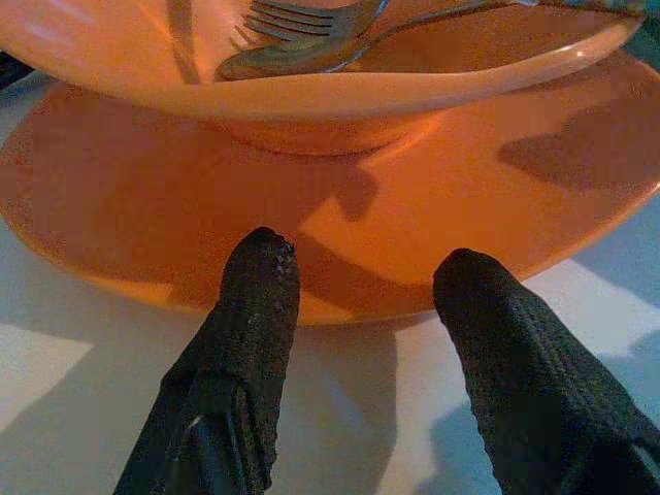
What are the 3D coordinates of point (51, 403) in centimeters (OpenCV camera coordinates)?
(-7.4, 4.0, 10.9)

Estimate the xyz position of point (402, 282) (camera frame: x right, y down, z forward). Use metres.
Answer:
(0.019, 0.008, 0.113)

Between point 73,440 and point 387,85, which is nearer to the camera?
point 387,85

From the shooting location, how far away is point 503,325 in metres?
0.072

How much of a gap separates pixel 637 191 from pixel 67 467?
167 mm

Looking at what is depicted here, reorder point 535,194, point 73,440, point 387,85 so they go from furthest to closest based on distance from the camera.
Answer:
point 535,194, point 73,440, point 387,85

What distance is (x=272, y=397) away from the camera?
0.240 feet

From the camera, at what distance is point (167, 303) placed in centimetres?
10.4

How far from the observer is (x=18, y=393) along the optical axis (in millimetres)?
111

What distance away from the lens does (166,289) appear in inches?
4.21

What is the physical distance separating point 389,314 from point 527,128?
0.090m

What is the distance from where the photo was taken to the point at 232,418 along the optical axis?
58 millimetres

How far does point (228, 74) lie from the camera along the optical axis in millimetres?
159

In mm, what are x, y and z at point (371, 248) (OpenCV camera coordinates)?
(11, -1, 123)

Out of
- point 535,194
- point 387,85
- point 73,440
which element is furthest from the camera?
point 535,194

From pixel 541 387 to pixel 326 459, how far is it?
2.27 inches

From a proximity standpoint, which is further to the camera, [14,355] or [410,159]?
[410,159]

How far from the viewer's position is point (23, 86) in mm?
189

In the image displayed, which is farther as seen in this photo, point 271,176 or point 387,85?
point 271,176

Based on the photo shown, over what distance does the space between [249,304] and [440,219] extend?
0.075m

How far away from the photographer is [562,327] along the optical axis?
70mm

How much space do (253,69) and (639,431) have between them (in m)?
0.157

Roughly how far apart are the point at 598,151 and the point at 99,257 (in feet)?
0.504
